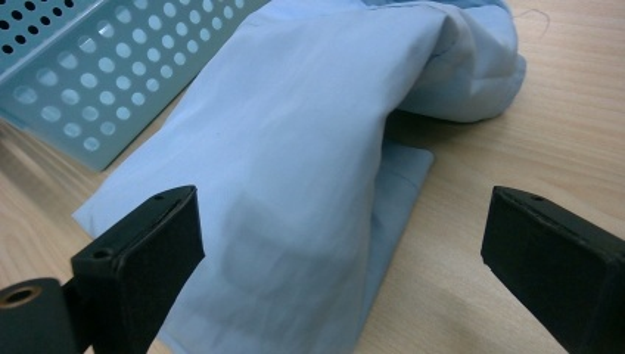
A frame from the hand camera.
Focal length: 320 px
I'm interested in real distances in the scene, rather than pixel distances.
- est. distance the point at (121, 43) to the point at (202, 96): 8 centimeters
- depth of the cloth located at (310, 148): 10 centimeters
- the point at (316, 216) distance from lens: 10 centimeters
